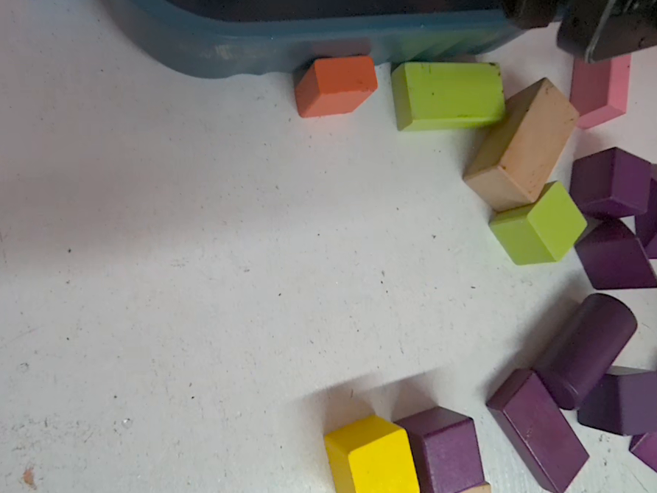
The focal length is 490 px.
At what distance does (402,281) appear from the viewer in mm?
255

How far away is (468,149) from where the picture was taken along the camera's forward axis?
10.94 inches

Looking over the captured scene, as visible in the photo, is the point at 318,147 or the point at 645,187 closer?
the point at 318,147

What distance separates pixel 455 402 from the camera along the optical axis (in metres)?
0.260

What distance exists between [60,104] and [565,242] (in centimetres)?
24.6

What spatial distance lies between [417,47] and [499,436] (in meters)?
0.193

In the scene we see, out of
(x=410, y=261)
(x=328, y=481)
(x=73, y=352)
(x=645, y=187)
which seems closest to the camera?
(x=73, y=352)

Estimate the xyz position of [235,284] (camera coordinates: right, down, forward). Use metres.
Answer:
(-0.042, 0.016, 0.224)

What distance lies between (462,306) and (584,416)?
0.097 metres

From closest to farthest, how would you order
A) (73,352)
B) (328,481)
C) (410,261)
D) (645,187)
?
1. (73,352)
2. (328,481)
3. (410,261)
4. (645,187)

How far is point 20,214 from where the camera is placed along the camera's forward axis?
19.6 cm

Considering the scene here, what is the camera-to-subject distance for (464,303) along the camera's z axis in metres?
0.267

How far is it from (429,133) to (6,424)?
232 mm

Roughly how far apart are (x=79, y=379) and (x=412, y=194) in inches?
6.94

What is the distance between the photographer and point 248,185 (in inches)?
9.09

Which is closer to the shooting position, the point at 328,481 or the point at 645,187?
the point at 328,481

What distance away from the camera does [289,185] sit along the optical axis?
23.8cm

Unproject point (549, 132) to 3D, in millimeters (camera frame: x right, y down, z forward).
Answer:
(114, -55, 261)

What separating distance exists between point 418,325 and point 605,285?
12.2 centimetres

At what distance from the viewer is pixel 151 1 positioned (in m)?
0.159

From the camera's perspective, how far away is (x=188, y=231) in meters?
0.219

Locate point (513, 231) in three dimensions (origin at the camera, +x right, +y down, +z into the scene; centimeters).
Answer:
(9.7, -0.7, 26.4)

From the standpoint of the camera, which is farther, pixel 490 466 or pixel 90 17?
pixel 490 466
